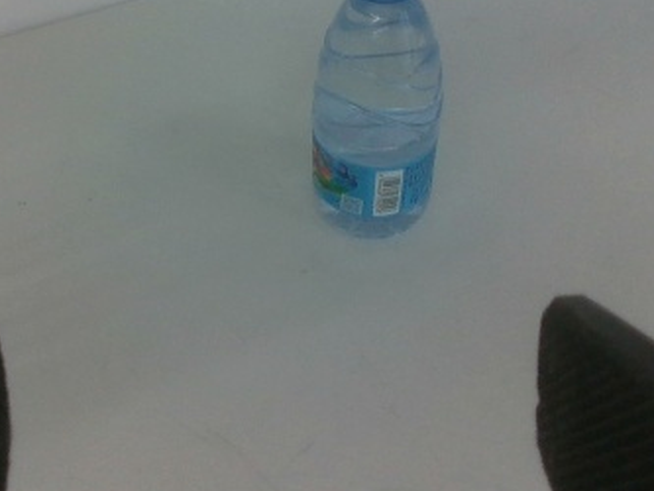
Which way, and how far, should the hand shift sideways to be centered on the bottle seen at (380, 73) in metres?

0.053m right

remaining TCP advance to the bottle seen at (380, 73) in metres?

0.278m

